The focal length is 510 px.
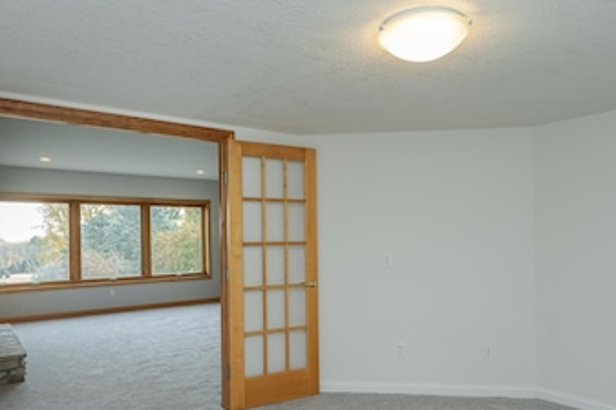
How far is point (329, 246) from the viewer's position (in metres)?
4.38

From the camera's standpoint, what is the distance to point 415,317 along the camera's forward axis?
4.23m

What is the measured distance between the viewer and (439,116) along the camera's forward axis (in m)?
3.76

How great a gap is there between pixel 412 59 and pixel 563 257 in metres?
2.53

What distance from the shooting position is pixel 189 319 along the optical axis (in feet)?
27.3

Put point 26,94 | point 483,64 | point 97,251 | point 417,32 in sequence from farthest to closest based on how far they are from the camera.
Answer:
point 97,251 > point 26,94 > point 483,64 > point 417,32

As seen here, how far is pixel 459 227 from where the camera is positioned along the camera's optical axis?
13.8ft

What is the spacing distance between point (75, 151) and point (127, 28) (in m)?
5.01

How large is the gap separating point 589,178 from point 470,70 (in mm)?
1690

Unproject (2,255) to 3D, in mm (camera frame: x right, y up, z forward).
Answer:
(-4900, -838, 8349)

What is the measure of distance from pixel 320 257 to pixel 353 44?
2331 millimetres

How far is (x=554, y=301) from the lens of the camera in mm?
3937

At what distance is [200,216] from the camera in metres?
10.5

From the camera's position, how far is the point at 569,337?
383 cm

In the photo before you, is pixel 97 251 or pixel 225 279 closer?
pixel 225 279

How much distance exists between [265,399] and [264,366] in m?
0.26

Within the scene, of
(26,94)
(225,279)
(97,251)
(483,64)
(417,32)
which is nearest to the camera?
(417,32)

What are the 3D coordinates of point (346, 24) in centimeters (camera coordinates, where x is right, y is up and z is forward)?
(17, 74, 216)

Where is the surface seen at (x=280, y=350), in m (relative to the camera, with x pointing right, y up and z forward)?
(-0.22, -1.22, 4.16)

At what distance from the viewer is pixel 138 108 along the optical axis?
355 centimetres

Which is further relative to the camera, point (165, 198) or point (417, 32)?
point (165, 198)

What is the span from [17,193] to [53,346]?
317cm

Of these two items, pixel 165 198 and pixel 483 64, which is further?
pixel 165 198
